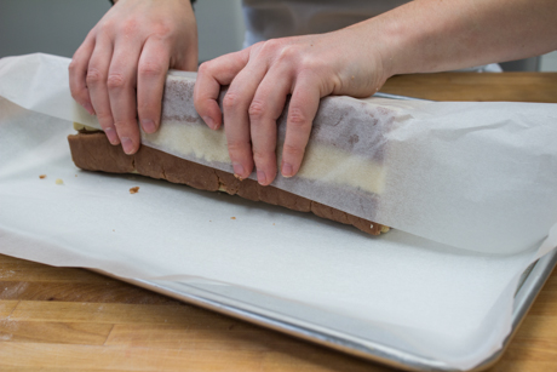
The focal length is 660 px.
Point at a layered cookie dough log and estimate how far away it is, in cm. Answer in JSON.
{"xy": [196, 177], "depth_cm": 42.6}
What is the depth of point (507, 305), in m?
0.295
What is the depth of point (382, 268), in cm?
34.5
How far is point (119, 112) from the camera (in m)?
0.419
